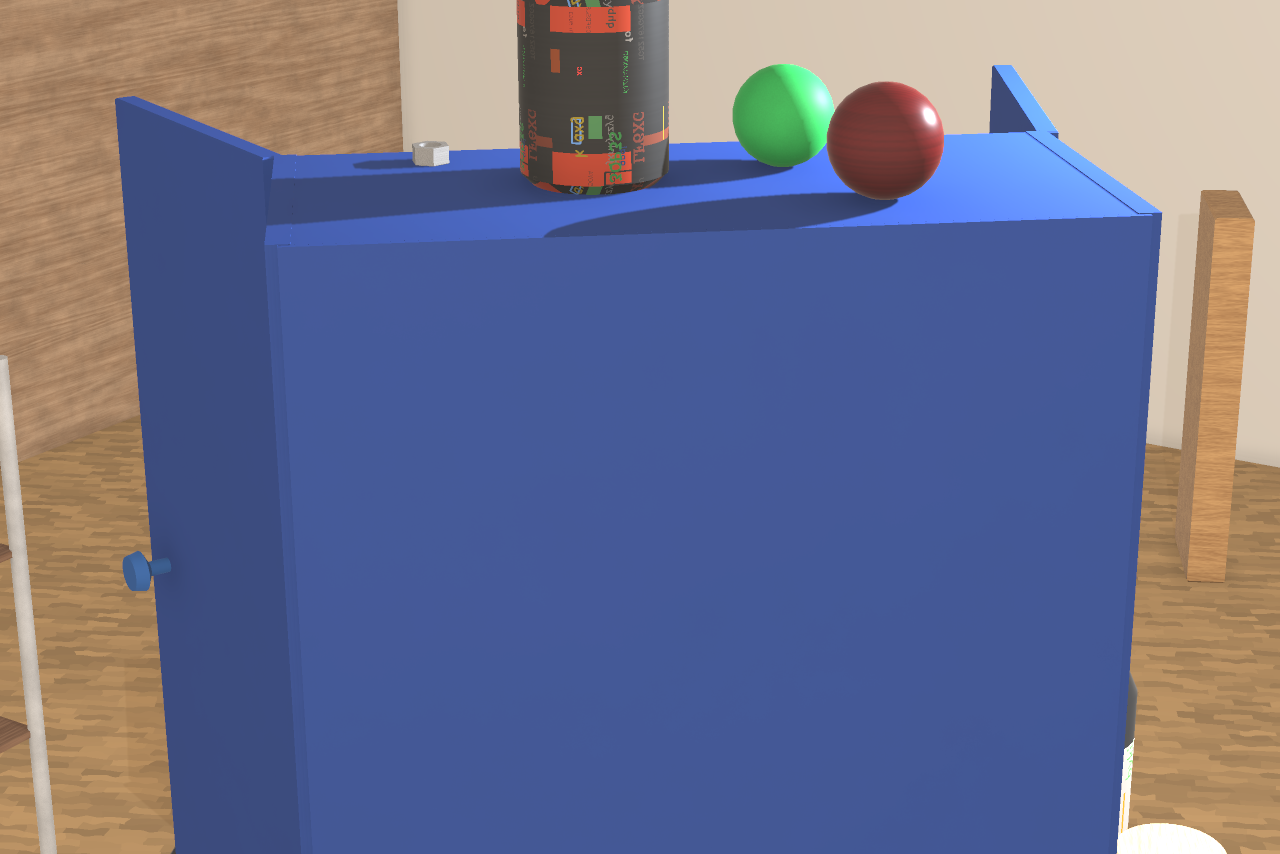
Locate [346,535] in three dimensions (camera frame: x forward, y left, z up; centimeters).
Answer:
(117.8, 15.0, -5.6)

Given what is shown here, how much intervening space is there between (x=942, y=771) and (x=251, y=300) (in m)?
0.487

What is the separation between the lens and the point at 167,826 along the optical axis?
3476mm

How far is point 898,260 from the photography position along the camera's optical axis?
1.167 meters

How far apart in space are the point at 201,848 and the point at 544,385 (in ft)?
2.010

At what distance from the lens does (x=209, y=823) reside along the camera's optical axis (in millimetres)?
1597

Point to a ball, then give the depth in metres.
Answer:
[885,140], 1.174 metres

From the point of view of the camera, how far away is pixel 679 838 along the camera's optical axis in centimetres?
126.0

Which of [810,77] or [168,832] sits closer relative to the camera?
[810,77]

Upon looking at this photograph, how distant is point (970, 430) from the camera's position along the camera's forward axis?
120.3cm

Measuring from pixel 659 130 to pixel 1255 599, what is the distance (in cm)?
327.3

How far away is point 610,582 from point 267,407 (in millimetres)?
284

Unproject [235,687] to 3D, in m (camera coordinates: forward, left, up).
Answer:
(1.507, 0.265, -0.171)

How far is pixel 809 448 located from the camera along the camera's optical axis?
1195 millimetres

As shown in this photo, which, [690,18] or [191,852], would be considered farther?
[690,18]

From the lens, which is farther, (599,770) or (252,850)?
(252,850)

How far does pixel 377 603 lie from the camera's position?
1.193m

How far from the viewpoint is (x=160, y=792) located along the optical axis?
3.578 meters
